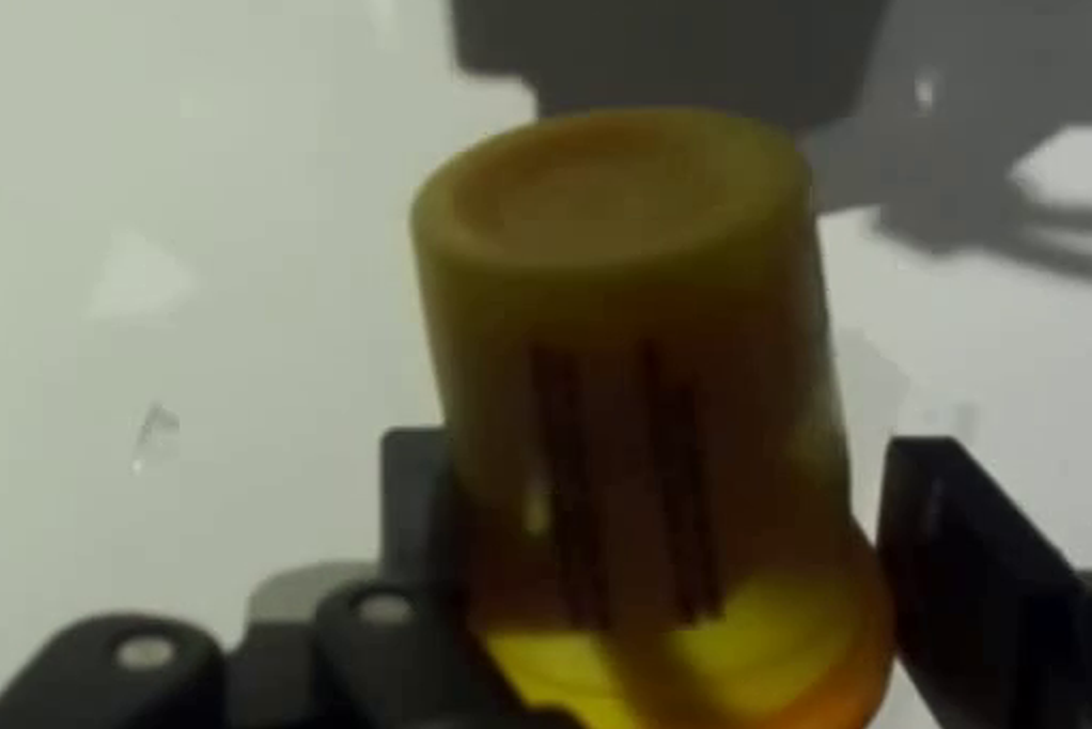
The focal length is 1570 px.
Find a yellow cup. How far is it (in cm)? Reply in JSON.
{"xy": [642, 415], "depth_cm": 13.9}
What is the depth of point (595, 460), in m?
0.140
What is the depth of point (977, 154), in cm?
22.6
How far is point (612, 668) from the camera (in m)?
0.144
